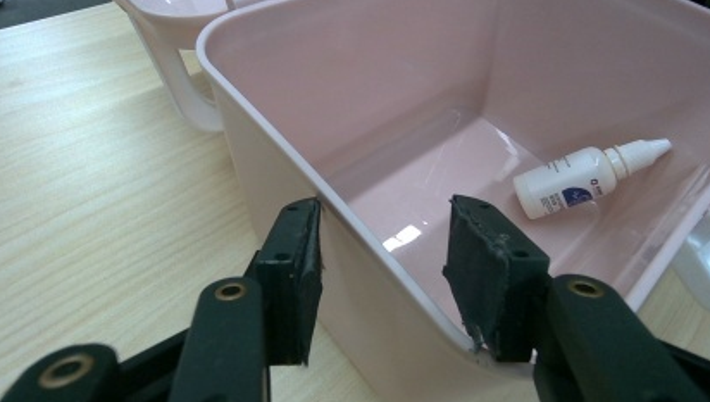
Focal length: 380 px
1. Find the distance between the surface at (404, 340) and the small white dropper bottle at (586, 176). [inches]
7.2
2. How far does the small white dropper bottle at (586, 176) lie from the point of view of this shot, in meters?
0.223
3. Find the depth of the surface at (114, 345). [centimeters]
18.7
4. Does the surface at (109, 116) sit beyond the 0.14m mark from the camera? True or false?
True
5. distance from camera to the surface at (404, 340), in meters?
0.099
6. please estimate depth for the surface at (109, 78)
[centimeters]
30.2
